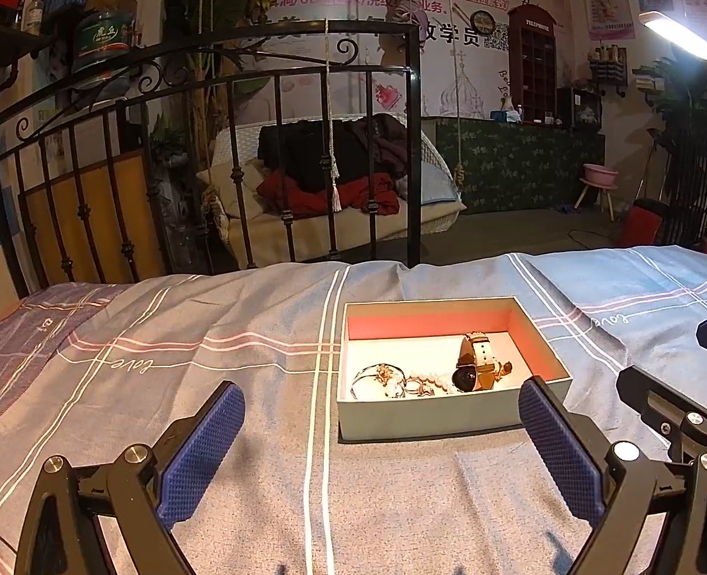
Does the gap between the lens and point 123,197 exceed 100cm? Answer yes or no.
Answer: no
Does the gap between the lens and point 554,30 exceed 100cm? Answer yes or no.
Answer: yes
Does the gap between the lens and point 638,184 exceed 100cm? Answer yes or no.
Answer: yes
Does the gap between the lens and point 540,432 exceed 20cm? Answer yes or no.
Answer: no
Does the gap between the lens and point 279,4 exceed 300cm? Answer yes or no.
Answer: no
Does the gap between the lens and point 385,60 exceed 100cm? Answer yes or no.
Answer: yes
